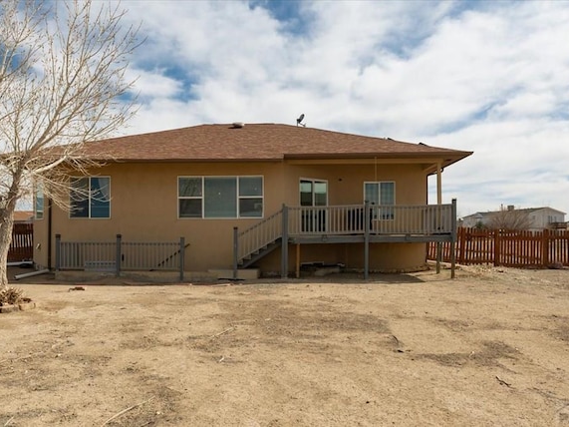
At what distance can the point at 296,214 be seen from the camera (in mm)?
12876

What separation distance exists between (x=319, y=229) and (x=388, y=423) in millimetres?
9208

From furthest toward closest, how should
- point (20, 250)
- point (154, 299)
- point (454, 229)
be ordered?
point (20, 250), point (454, 229), point (154, 299)

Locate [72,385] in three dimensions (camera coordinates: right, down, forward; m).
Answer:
(-2.10, 1.70, 4.32)

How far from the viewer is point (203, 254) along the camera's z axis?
13337 mm

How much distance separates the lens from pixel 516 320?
24.2 ft

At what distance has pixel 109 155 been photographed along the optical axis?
11769 mm

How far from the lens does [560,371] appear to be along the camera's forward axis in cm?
485

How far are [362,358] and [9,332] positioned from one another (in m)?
5.10

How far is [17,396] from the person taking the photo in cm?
403

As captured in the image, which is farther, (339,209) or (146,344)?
(339,209)

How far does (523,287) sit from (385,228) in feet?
13.2

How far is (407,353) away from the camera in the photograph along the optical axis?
18.0 ft

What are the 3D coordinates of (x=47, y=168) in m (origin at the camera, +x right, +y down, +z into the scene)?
(-4.44, -0.85, 8.13)

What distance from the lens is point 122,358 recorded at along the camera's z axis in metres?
5.20

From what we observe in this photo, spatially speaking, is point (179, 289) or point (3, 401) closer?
point (3, 401)

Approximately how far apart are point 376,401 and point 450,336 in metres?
2.82

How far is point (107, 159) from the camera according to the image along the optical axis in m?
12.3

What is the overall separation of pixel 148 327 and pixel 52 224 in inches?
346

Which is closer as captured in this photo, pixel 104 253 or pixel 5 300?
pixel 5 300

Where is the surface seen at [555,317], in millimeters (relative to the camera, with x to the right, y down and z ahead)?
(4664, 1793, 7655)

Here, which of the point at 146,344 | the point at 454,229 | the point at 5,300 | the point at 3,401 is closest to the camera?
the point at 3,401

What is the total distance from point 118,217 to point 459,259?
12.4m
